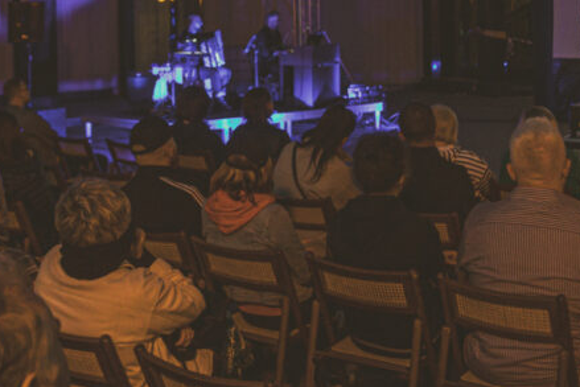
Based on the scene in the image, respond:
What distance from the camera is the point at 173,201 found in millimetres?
4727

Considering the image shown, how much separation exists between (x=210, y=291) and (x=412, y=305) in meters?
1.10

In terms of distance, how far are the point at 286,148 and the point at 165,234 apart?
4.60 ft

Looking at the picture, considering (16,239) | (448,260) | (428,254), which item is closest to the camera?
(428,254)

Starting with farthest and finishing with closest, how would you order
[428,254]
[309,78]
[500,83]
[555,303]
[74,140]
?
[500,83] → [309,78] → [74,140] → [428,254] → [555,303]

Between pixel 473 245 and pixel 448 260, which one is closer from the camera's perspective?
pixel 473 245

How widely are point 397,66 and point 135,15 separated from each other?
227 inches

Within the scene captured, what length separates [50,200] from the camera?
231 inches

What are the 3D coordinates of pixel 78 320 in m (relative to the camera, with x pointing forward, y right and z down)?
(3.00, -0.63, 0.38)

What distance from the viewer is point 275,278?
149 inches

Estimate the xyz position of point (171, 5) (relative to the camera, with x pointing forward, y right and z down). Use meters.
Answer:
(20.62, -2.44, -3.83)

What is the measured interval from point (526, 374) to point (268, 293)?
117 centimetres

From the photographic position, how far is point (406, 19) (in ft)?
71.6

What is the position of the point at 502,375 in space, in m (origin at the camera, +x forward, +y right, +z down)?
(3.44, 0.71, 0.61)

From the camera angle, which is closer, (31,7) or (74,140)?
(74,140)

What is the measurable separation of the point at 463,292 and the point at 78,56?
55.2ft

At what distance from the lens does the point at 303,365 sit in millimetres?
4725

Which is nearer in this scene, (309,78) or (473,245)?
(473,245)

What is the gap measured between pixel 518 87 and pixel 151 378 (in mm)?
18699

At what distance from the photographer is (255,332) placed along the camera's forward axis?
4.14m

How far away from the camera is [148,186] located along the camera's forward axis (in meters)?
4.73

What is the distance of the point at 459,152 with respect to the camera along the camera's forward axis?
5451mm

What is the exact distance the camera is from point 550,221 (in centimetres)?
342
